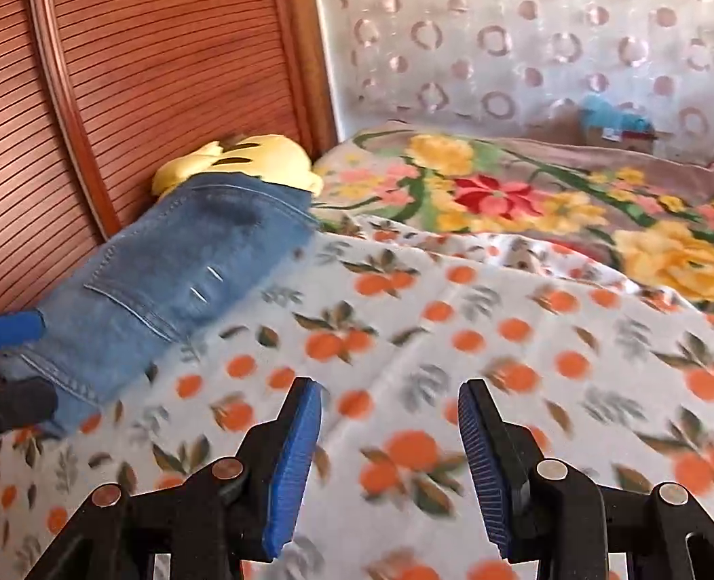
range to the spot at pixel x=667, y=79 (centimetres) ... 123.9
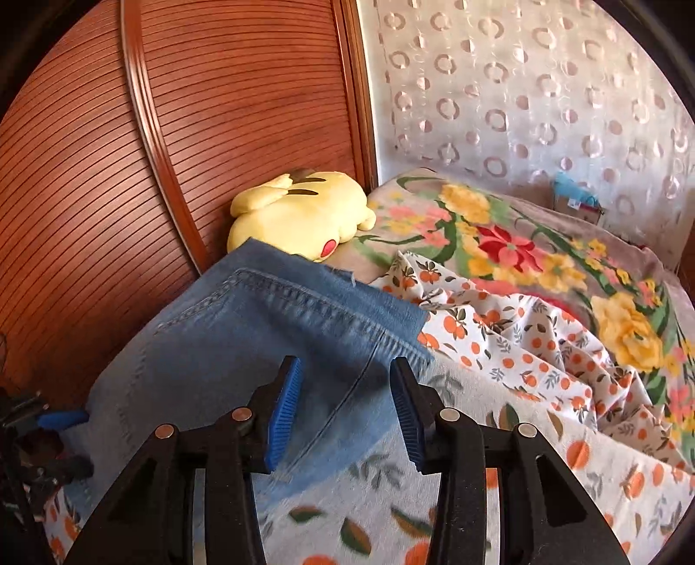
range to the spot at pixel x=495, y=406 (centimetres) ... 13.7
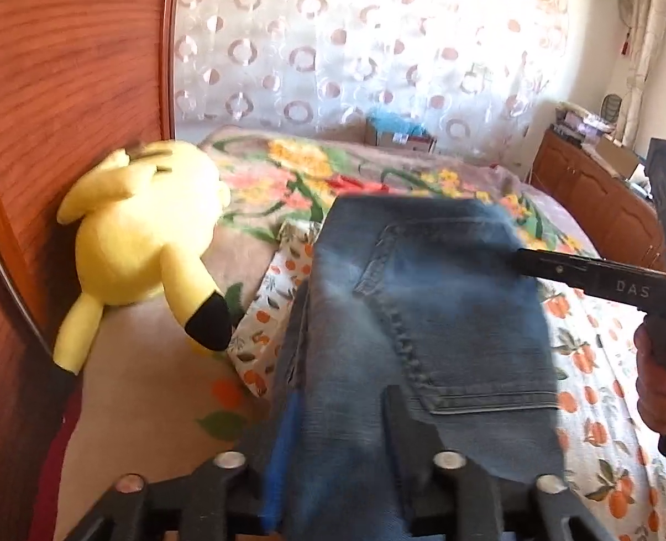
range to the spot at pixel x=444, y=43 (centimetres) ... 145.5
